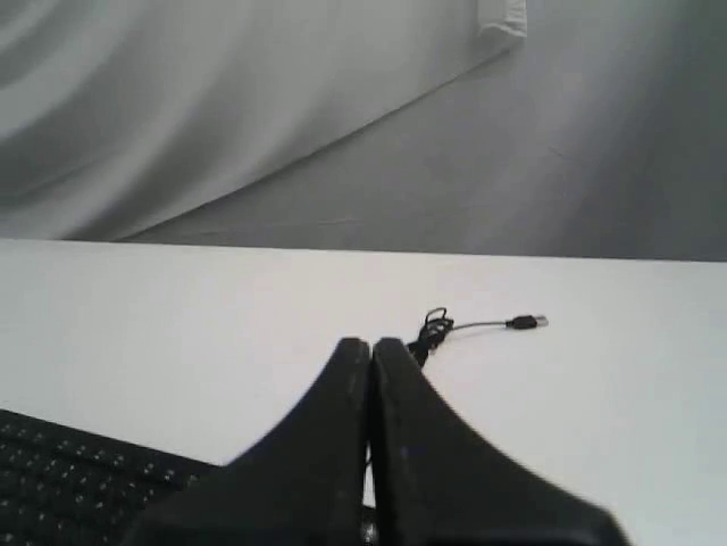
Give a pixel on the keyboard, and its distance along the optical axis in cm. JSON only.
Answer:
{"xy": [80, 482], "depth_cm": 40.0}

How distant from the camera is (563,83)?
36.99 inches

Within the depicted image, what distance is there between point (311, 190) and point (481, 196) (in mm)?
338

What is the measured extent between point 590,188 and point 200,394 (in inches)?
30.71

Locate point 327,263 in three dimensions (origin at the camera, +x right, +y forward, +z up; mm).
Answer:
(-45, 726, -15)

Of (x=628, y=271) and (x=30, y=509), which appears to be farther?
(x=628, y=271)

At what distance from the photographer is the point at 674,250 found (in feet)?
3.34

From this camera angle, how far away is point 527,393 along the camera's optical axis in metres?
0.47

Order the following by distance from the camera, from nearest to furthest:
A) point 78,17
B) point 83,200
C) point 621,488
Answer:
point 621,488
point 78,17
point 83,200

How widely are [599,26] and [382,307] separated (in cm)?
61.2

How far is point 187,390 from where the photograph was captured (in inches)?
20.37

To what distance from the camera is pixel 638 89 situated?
0.92m

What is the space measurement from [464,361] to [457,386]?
0.120 ft

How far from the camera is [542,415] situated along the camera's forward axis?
0.45 m

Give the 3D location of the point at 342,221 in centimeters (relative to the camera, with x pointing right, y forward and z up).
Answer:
(-4.2, 115.7, 6.3)

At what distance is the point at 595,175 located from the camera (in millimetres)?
993

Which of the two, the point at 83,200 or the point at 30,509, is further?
the point at 83,200

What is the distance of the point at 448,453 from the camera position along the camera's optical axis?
0.234 feet
